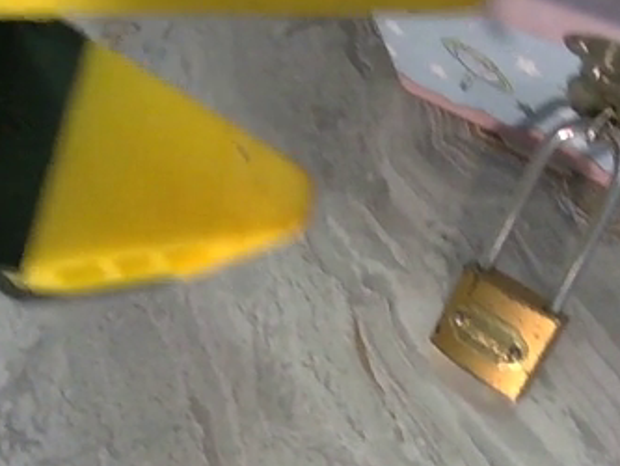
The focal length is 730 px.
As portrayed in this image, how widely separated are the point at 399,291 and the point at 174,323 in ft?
0.257

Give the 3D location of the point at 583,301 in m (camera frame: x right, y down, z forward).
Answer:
(0.076, 0.019, 0.204)

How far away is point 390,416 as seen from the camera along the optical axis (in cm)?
20.9

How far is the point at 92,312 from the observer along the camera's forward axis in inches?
10.21

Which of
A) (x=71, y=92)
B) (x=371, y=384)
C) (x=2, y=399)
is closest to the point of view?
(x=71, y=92)

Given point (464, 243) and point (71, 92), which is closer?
point (71, 92)

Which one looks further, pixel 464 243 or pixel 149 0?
pixel 464 243

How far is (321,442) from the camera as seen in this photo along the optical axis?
21.3 cm

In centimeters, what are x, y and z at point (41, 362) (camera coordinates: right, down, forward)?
(-9.7, 4.7, 25.9)

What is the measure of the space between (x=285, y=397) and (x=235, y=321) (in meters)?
0.032

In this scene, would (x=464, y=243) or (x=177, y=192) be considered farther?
(x=464, y=243)

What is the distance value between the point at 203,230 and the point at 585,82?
3.72 inches

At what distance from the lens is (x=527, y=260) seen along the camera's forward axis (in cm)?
21.4

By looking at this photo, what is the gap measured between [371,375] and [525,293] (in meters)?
0.053

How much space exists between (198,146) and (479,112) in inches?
4.12

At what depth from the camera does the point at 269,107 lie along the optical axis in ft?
0.881

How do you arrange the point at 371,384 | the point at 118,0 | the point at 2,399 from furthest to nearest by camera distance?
the point at 2,399 → the point at 371,384 → the point at 118,0

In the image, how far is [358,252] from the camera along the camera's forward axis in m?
0.233

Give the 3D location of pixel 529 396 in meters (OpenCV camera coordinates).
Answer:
(0.060, 0.045, 0.199)

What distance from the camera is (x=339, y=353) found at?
222 mm

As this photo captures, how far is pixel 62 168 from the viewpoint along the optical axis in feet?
0.463

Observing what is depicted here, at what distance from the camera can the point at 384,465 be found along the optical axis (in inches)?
8.05

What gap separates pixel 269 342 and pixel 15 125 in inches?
4.52
